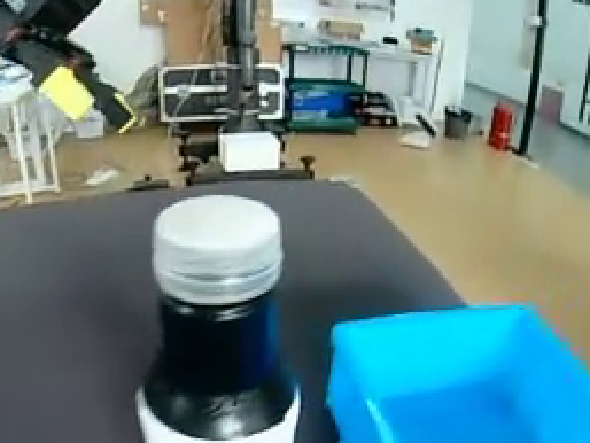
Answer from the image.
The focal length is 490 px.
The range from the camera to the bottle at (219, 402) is 0.5 feet.
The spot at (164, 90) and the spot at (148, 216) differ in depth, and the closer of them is the spot at (148, 216).
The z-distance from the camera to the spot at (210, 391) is 0.5 feet.
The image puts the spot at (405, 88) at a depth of 15.4 feet.
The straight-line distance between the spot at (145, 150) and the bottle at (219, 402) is 11.2 feet.
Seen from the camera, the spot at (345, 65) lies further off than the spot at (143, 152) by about 3.3 feet.
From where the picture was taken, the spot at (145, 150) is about 11.0 feet away.
